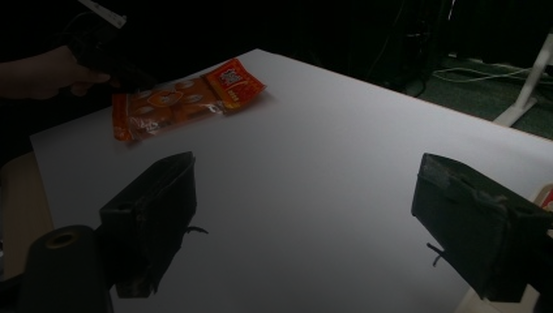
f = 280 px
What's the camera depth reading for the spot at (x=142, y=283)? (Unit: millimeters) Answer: 68
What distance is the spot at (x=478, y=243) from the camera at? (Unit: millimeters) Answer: 69
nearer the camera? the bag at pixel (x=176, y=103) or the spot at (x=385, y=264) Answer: spot at (x=385, y=264)
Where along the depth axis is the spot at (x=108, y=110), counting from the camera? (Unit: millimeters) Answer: 533
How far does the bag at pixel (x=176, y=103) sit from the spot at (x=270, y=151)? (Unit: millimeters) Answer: 207
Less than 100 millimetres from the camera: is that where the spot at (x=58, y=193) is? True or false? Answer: False
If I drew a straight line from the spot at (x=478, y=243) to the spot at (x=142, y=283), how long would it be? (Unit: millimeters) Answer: 82
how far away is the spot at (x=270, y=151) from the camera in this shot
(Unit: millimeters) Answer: 385
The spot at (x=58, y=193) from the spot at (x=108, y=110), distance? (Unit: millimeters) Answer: 218
